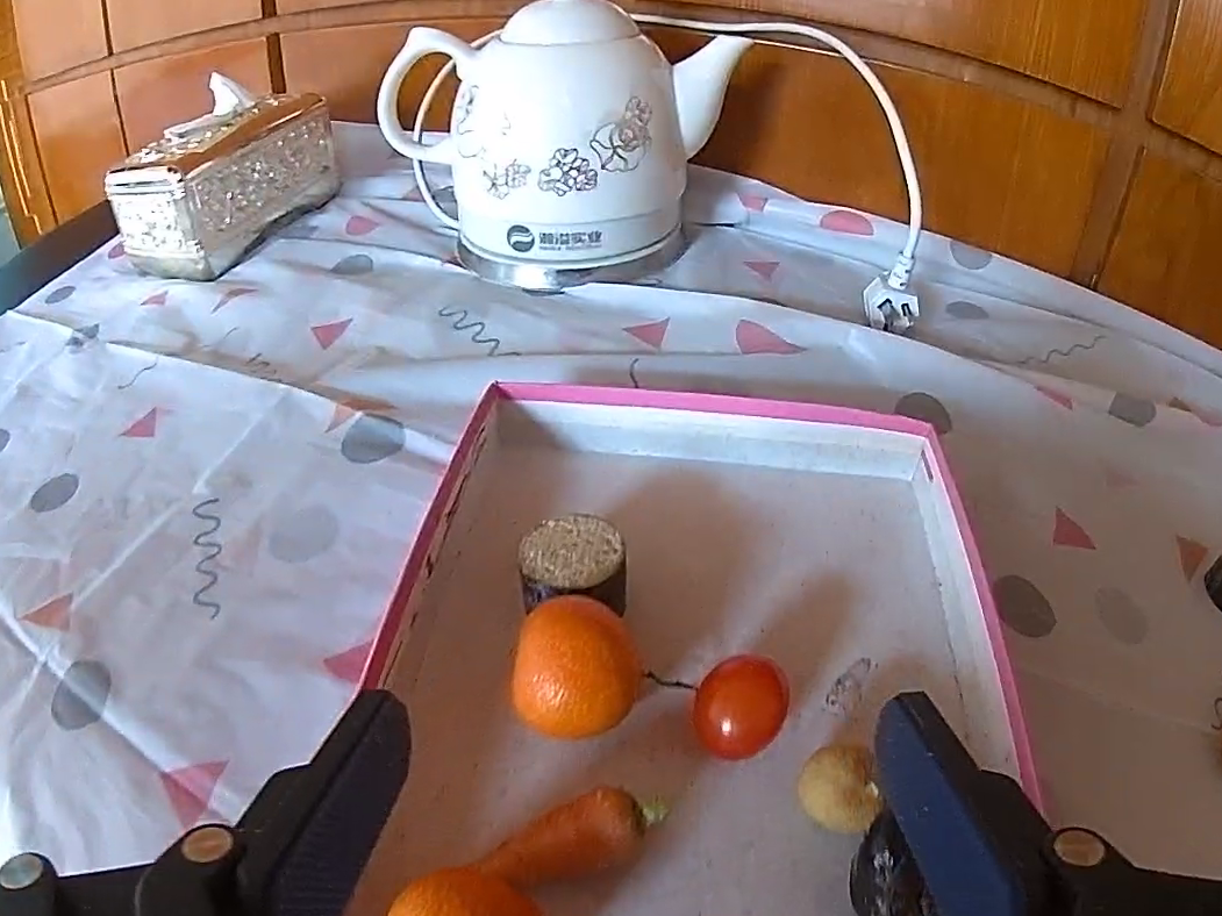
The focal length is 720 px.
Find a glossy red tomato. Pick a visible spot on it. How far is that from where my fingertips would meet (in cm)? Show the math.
Where the fingertips would meet: at (639, 689), depth ~ 13.1 cm
Glossy red tomato: at (741, 706), depth ~ 19.1 cm
Ahead = object depth - fingertip depth = 19.1 - 13.1 = 6.0 cm
Right of the fingertips ~ 2.8 cm
Down from the fingertips ~ 2.1 cm
Straight-line distance = sqrt(ahead**2 + right**2 + down**2) = sqrt(6.0**2 + 2.8**2 + 2.1**2) = 6.9 cm
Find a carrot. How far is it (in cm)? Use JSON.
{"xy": [572, 836], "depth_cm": 16.6}
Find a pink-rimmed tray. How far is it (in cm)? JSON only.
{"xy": [971, 582], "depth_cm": 22.8}
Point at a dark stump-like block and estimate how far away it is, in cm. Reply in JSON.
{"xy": [892, 892], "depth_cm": 14.9}
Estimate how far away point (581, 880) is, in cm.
17.5
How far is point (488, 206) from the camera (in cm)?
39.2
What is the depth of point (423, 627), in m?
0.224
